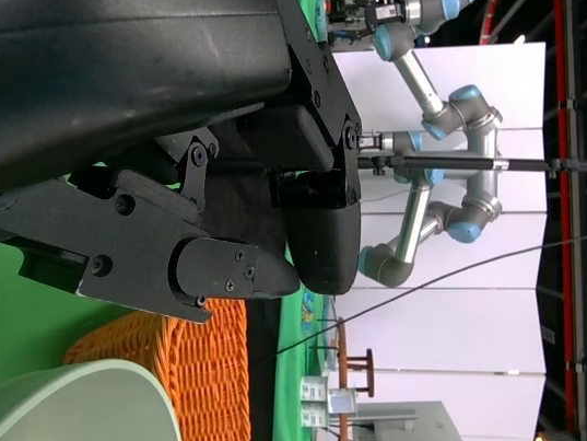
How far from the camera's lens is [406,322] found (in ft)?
7.124

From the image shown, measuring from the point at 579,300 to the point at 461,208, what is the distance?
130.91 inches

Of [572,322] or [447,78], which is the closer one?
[447,78]

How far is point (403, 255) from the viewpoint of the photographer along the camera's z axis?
4.978 ft

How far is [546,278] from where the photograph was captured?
15.642 feet

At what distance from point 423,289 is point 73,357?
2.085m

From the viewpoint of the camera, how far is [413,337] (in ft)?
7.058

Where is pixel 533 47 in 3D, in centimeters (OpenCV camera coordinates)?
(114.0, -81.8, 196.5)

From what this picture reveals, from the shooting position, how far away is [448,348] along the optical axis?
6.932 ft

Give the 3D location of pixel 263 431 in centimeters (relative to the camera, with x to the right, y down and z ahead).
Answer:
(-6.2, 44.1, 90.5)

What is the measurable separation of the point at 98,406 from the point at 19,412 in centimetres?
9.7

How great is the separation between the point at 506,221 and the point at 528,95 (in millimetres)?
625

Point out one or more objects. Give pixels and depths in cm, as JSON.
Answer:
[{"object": "basket", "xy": [201, 382], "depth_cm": 40.9}]

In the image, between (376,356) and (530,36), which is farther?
(530,36)

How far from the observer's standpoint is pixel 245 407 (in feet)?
1.378

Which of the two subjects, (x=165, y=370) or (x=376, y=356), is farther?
(x=376, y=356)

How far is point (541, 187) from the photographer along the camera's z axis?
1958 mm

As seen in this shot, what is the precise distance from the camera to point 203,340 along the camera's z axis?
1.338 ft
